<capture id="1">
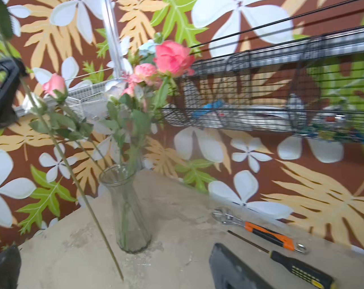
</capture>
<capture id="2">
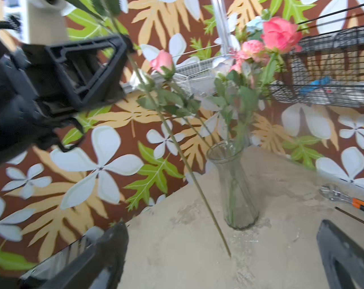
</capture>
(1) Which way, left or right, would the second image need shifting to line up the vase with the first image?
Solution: Left.
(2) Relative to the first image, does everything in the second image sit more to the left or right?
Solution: Right.
